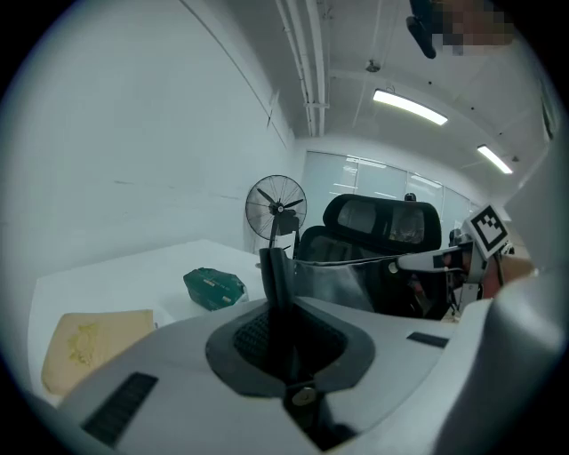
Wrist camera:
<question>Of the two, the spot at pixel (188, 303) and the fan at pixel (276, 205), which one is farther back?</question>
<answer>the fan at pixel (276, 205)</answer>
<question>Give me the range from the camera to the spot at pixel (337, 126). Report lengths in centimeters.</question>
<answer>approximately 234.3 cm</answer>
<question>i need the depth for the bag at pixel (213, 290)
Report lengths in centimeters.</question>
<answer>approximately 26.9 cm</answer>
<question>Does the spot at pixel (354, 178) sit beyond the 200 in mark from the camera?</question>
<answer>no</answer>
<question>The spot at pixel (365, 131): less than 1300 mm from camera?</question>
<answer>no</answer>
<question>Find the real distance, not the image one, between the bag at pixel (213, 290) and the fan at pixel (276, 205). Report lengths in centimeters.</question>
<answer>approximately 139.6 cm</answer>
